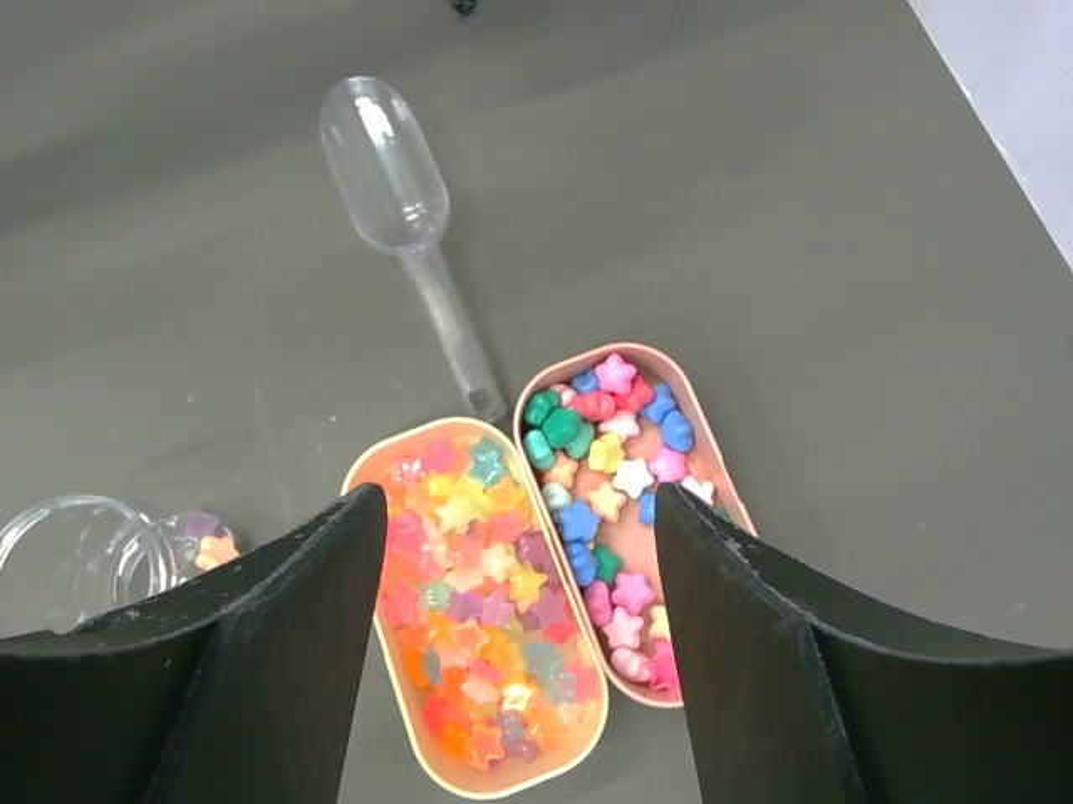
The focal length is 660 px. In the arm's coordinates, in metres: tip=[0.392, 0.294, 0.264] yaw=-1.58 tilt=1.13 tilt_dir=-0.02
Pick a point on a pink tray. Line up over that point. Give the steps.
Pink tray: pixel (631, 540)
Spot straight below the gripper: (519, 544)
Error right in the picture ≈ 0.065 m
Error up in the picture ≈ 0.004 m
Picture right, in the arm's axes = (cos(yaw), sin(yaw)) = (cos(-1.58), sin(-1.58)) = (-0.009, -1.000)
Picture up, in the arm's axes = (-sin(yaw), cos(yaw)) = (1.000, -0.009)
Move = error right × picture right + error up × picture up = 0.065 × (-0.009, -1.000) + 0.004 × (1.000, -0.009) = (0.003, -0.065) m
New position = tip + move = (0.392, 0.294) + (0.003, -0.065) = (0.395, 0.229) m
Length of the move = √(0.003² + (-0.065)²) = 0.065 m
Already lined up (within 0.02 m)? 0.065 ≥ 0.02, so no
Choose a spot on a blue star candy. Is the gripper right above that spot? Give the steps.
Blue star candy: pixel (579, 523)
Spot straight below the gripper: (519, 544)
Error right in the picture ≈ 0.033 m
Error up in the picture ≈ 0.011 m
Picture right, in the arm's axes = (cos(yaw), sin(yaw)) = (cos(-1.58), sin(-1.58)) = (-0.009, -1.000)
Picture up, in the arm's axes = (-sin(yaw), cos(yaw)) = (1.000, -0.009)
Move = error right × picture right + error up × picture up = 0.033 × (-0.009, -1.000) + 0.011 × (1.000, -0.009) = (0.011, -0.033) m
New position = tip + move = (0.392, 0.294) + (0.011, -0.033) = (0.403, 0.261) m
Length of the move = √(0.011² + (-0.033)²) = 0.035 m
Lined up (within 0.02 m)? 0.035 ≥ 0.02, so no
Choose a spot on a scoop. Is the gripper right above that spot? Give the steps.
Scoop: pixel (386, 171)
Spot straight below the gripper: (519, 544)
Error right in the picture ≈ -0.091 m
Error up in the picture ≈ 0.248 m
Picture right, in the arm's axes = (cos(yaw), sin(yaw)) = (cos(-1.58), sin(-1.58)) = (-0.009, -1.000)
Picture up, in the arm's axes = (-sin(yaw), cos(yaw)) = (1.000, -0.009)
Move = error right × picture right + error up × picture up = -0.091 × (-0.009, -1.000) + 0.248 × (1.000, -0.009) = (0.249, 0.089) m
New position = tip + move = (0.392, 0.294) + (0.249, 0.089) = (0.641, 0.383) m
Length of the move = √(0.249² + 0.089²) = 0.264 m
Lined up (within 0.02 m)? 0.264 ≥ 0.02, so no
